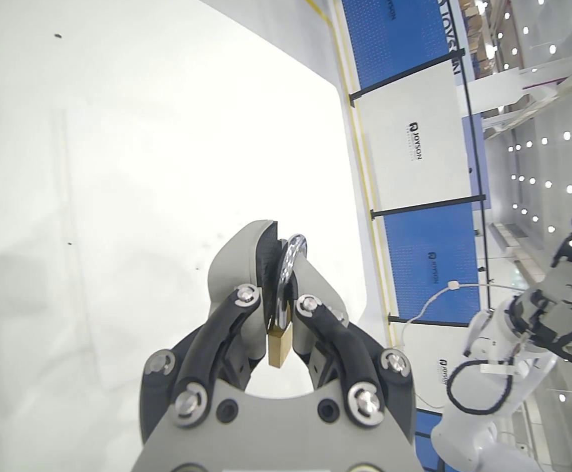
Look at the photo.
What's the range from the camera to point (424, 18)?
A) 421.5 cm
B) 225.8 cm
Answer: B
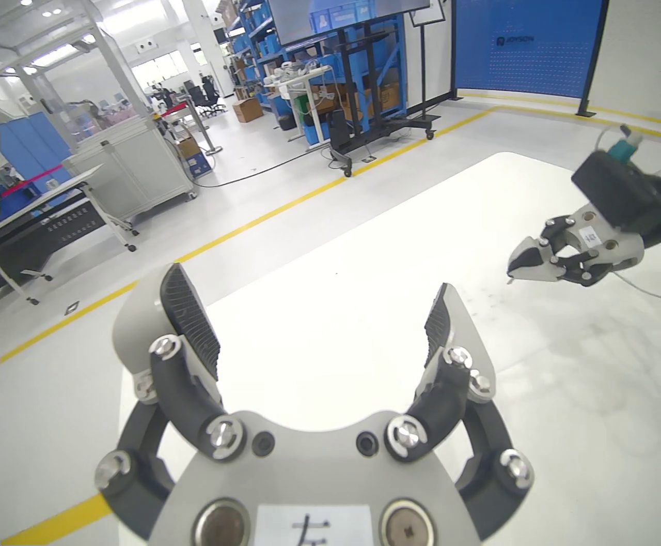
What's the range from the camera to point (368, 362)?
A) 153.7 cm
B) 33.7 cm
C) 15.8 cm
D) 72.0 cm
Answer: B
